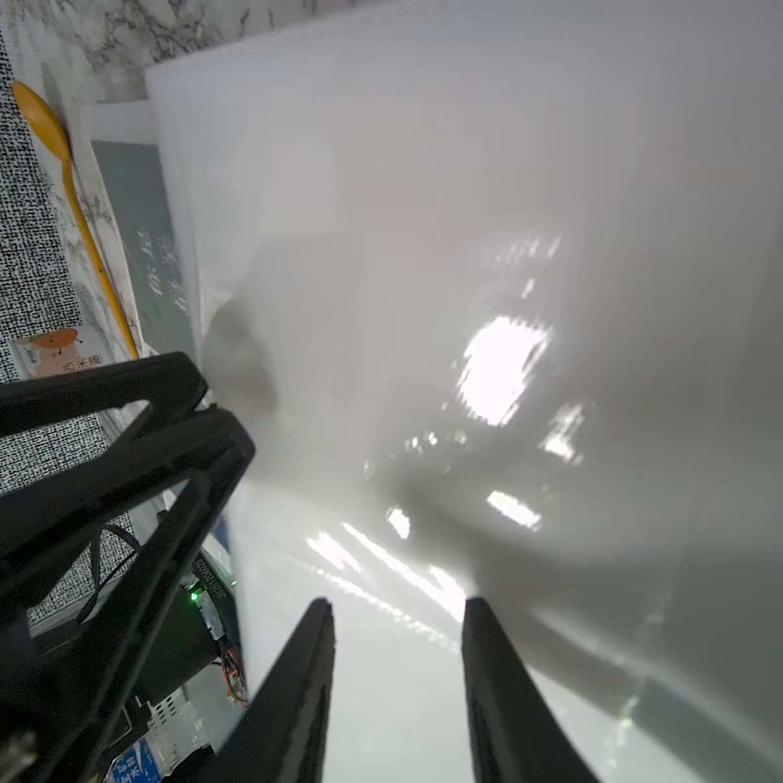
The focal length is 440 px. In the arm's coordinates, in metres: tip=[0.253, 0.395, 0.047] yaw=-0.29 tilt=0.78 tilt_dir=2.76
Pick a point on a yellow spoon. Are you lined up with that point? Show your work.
Yellow spoon: pixel (35, 112)
Where the gripper would land if it went straight down: (455, 579)
Offset right in the picture ≈ -0.345 m
Offset up in the picture ≈ 0.121 m
Picture right, in the arm's axes = (cos(yaw), sin(yaw)) = (cos(-0.29), sin(-0.29)) = (0.958, -0.286)
Picture up, in the arm's axes = (-sin(yaw), cos(yaw)) = (0.286, 0.958)
Move = offset right · picture right + offset up · picture up = -0.345 · (0.958, -0.286) + 0.121 · (0.286, 0.958) = (-0.296, 0.215) m
Target = tip + move = (0.253, 0.395) + (-0.296, 0.215) = (-0.043, 0.610) m
Distance to move = √((-0.296)² + 0.215²) = 0.366 m
Lined up (within 0.02 m)? 0.366 ≥ 0.02, so no
